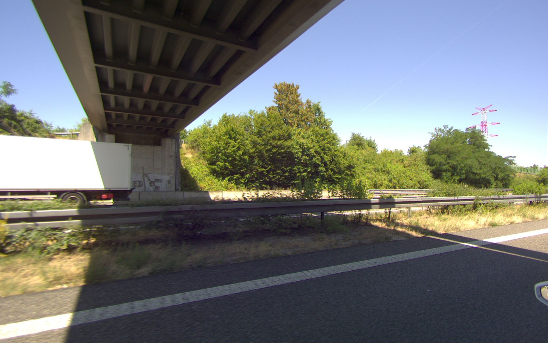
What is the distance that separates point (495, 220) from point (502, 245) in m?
4.35

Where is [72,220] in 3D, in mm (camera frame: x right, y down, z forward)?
(-3596, 797, 4975)

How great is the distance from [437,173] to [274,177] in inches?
1304

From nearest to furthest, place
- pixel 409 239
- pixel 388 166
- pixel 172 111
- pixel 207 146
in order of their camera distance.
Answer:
pixel 409 239 < pixel 172 111 < pixel 207 146 < pixel 388 166

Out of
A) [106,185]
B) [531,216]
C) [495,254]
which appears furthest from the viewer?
[106,185]

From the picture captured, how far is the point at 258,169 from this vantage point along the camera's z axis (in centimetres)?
3334

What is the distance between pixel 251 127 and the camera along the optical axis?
35.4 meters

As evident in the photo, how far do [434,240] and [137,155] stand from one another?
15409 millimetres

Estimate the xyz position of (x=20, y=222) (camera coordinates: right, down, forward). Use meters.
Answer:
(-4.28, 0.79, 4.70)

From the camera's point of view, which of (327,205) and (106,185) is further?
(106,185)

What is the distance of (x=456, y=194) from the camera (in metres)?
10.9

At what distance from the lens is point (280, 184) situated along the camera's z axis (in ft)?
113

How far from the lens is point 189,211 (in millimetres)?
5987

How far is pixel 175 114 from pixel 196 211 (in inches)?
581

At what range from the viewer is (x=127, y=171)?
52.2 ft

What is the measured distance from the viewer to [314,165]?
3626 centimetres

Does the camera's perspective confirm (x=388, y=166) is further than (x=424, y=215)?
Yes

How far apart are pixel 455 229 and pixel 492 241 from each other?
4.47ft

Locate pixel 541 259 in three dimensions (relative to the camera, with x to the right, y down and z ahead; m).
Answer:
(4.91, 1.52, 5.22)

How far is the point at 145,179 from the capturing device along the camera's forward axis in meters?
16.4

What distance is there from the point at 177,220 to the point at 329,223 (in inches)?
161

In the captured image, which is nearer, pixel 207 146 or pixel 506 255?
pixel 506 255

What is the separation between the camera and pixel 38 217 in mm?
4790
